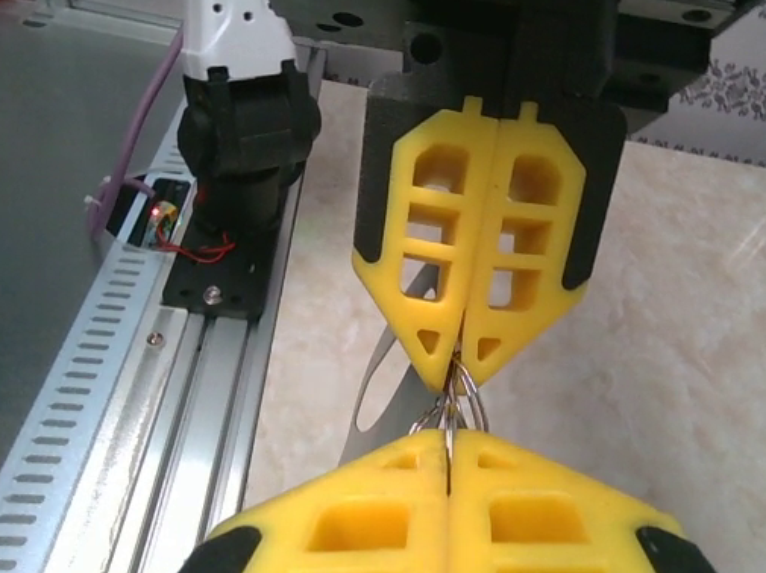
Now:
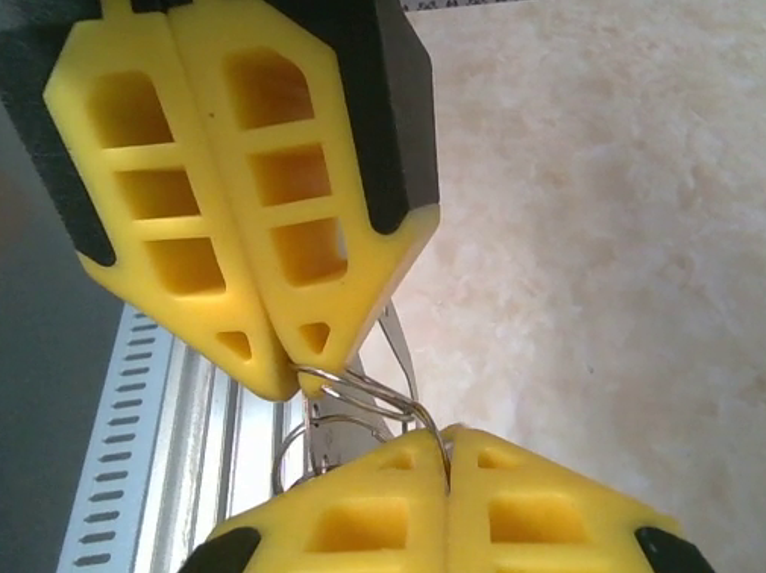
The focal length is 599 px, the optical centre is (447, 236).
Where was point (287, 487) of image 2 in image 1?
[222, 505]
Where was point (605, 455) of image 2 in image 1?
hidden
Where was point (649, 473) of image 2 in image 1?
hidden
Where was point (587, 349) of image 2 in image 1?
[515, 434]
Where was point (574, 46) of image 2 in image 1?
hidden
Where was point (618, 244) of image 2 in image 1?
[553, 349]
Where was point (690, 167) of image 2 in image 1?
[622, 298]
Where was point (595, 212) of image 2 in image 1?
hidden
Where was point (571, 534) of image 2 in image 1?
on the gripper
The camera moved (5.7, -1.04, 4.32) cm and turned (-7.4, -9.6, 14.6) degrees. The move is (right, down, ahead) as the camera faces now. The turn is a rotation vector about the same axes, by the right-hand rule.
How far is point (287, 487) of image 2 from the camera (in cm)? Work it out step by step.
Match in image 1: (222, 505)
Lens distortion: small
Corrected for the turn = (222, 505) rotated by (7.4, 9.6, -14.6) degrees = (396, 440)
Shift in x = 396 - 287 = 109 px
Pixels from centre = 396 - 447 = -51 px
Depth = (focal length · move right - pixels from centre · move ahead) / shift = (599 · 5.7 - (-51) · 4.32) / 109 = (3414.3 - (-220.32)) / 109 = 3634.62 / 109 = 33.3 cm
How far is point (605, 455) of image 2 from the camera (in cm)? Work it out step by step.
Match in image 1: hidden, so can't triangulate
Depth ≈ 33.6 cm
